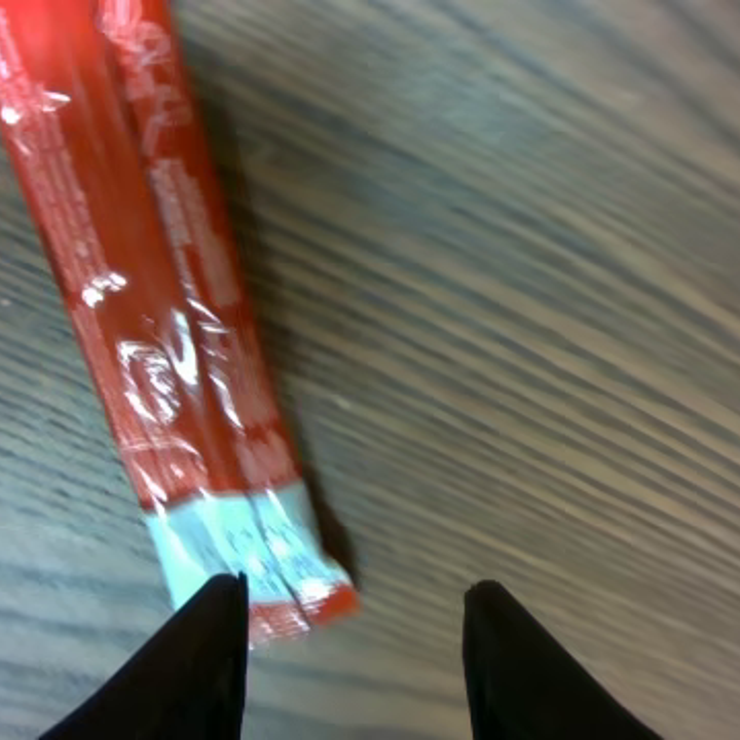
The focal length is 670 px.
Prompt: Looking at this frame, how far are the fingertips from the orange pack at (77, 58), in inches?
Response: around 4 inches

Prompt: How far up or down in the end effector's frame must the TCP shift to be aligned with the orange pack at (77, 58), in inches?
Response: 3 inches up

